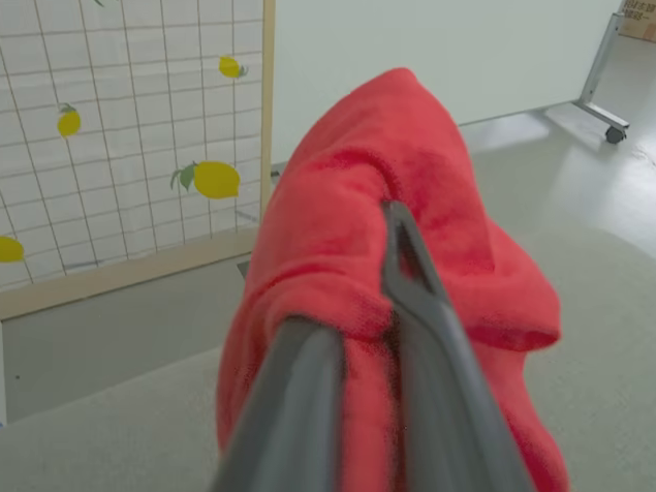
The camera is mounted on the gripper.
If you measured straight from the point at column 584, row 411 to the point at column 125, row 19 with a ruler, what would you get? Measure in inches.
27.4 inches
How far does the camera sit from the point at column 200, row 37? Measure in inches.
28.0 inches
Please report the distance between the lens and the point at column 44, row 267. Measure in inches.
33.6 inches
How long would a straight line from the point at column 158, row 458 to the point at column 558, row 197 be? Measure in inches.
49.5 inches
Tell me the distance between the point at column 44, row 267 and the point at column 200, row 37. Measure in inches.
18.2 inches
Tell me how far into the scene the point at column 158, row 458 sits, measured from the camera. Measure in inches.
15.3 inches
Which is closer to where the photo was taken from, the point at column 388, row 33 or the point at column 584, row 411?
The point at column 584, row 411
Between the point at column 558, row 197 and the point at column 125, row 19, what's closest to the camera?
The point at column 125, row 19
